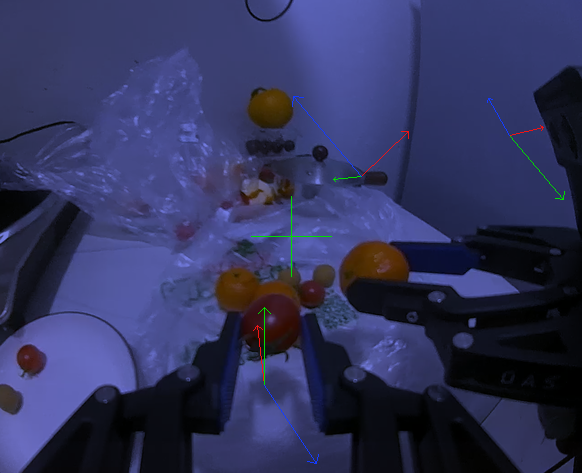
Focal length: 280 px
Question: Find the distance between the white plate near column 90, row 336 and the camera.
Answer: 18.7 cm

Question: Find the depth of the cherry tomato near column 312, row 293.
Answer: 27.4 cm

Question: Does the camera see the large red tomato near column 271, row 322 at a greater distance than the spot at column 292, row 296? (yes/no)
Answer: No

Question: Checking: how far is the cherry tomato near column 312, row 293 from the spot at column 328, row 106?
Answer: 61.9 cm

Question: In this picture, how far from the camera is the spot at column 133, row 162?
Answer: 30.8 cm

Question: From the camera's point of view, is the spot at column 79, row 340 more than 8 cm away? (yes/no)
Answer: Yes

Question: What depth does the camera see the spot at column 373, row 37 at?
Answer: 66.1 cm

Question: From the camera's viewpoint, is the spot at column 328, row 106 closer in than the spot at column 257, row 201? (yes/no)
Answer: No

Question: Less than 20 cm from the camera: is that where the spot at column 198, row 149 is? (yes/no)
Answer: No

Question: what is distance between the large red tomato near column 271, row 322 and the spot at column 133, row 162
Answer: 30.8 cm

